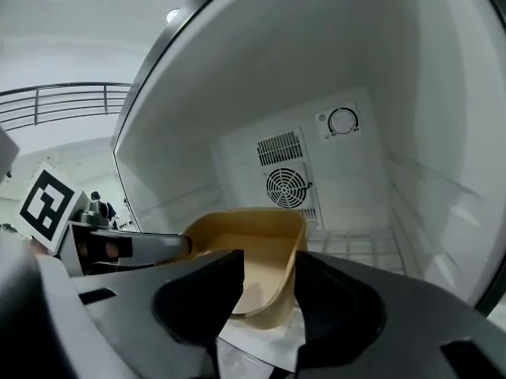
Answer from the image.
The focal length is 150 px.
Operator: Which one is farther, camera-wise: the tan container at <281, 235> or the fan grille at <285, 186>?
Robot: The fan grille is further.
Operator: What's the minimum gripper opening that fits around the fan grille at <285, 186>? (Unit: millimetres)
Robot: roughly 81 mm
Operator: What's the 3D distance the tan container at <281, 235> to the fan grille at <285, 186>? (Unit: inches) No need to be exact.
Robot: Roughly 5 in.
